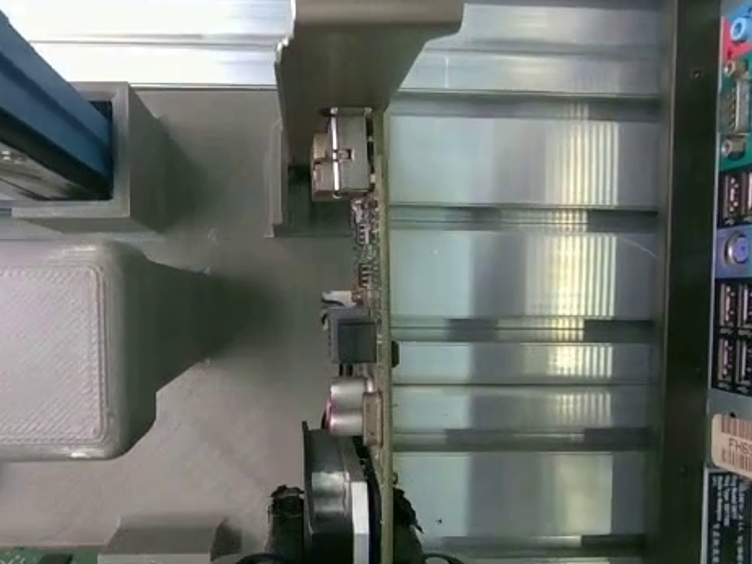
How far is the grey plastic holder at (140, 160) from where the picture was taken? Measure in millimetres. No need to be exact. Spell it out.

one hundred eighty-eight millimetres

